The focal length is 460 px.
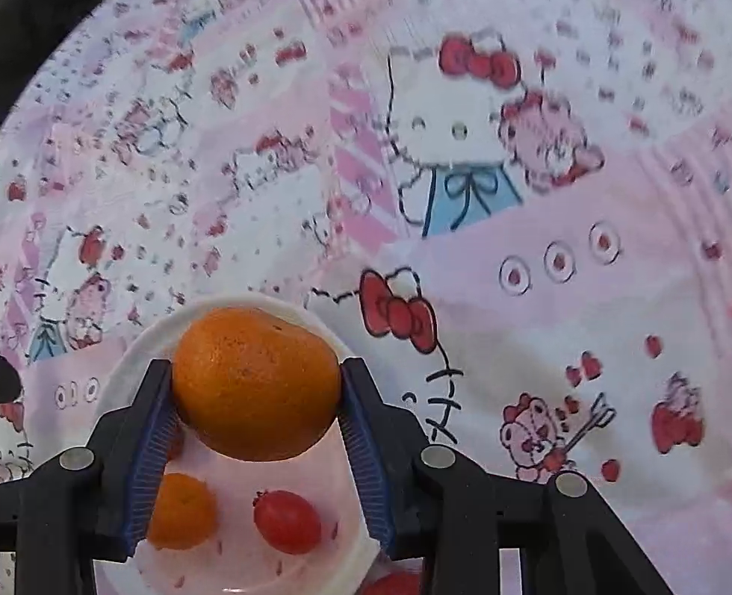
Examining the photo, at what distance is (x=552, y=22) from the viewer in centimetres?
22.8

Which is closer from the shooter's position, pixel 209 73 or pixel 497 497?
pixel 497 497

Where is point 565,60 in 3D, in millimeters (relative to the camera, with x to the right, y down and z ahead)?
(120, -125, 217)

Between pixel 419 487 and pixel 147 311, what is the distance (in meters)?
0.254

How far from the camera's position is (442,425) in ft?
0.654

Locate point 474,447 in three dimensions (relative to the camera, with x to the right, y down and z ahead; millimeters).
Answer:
(50, 65, 191)

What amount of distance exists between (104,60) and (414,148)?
1.500ft

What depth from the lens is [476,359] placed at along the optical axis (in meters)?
0.196

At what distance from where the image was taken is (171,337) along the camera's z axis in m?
0.260

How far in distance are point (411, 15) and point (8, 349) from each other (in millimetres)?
423

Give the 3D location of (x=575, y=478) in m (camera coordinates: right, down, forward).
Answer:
(0.042, 0.035, 0.079)

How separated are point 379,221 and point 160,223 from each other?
17.6 cm

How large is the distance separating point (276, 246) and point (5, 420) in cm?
27.7

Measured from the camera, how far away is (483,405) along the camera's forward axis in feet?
0.635

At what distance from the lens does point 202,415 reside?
99mm

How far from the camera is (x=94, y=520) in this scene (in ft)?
0.200

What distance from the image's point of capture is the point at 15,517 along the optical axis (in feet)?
0.181

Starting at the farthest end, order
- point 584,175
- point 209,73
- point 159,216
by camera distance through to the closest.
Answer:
point 209,73 → point 159,216 → point 584,175

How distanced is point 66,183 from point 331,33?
0.972 ft

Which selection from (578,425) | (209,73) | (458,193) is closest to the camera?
(578,425)

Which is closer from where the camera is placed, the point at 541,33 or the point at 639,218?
the point at 639,218

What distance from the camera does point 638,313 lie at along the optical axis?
0.555ft
